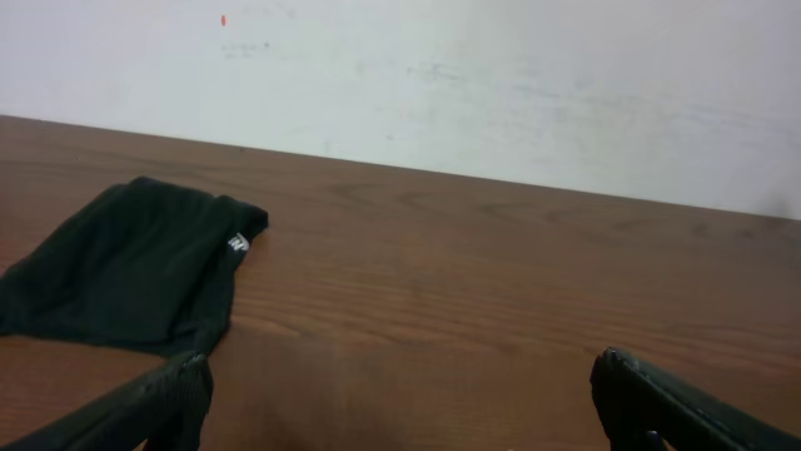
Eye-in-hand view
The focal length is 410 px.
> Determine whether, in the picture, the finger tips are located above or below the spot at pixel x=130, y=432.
above
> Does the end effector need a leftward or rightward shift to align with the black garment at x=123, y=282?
left
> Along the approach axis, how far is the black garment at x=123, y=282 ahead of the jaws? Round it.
18 cm
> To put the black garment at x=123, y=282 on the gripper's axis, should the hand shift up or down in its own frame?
down
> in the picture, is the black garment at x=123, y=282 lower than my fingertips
no
